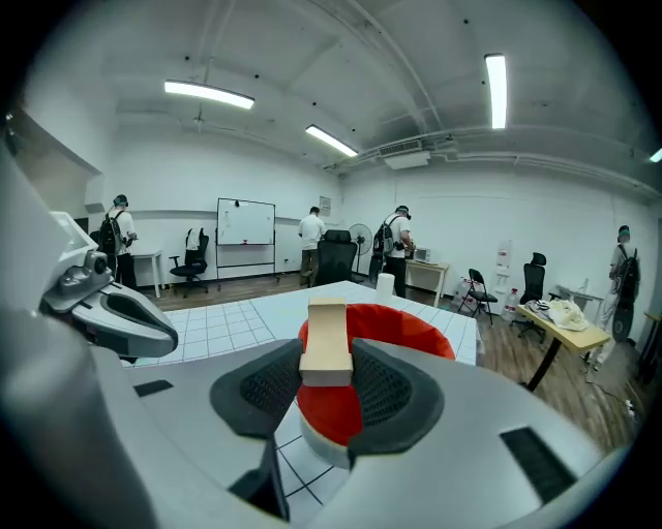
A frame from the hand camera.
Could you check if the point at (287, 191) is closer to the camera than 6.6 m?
Yes

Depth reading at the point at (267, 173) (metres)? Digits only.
3.18

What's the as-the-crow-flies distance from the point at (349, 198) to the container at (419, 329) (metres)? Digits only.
4.89

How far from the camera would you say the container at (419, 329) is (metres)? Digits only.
0.19

